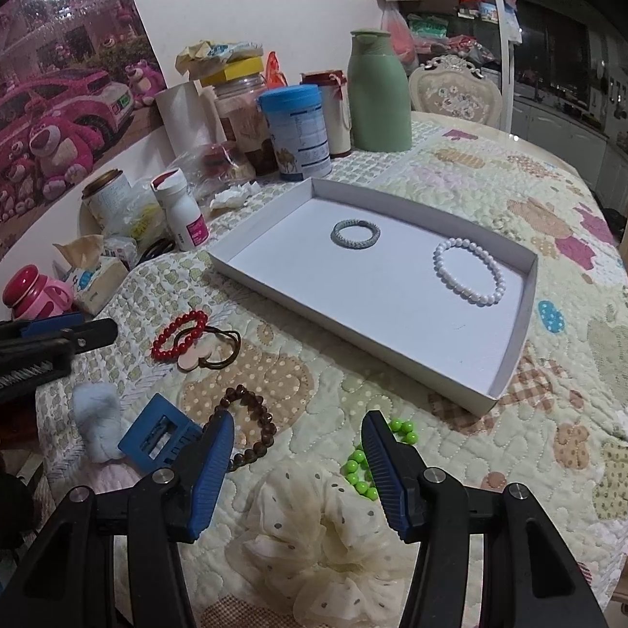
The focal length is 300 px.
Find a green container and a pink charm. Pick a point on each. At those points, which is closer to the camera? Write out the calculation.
Green container: pixel (380, 101), depth: about 42.0 cm
Pink charm: pixel (203, 347), depth: about 29.3 cm
Depths: 29.3 < 42.0
Answer: pink charm
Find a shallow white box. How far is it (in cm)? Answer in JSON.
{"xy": [382, 297], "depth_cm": 28.5}
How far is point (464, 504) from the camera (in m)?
0.061
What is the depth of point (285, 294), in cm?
26.9
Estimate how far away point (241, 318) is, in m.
0.310
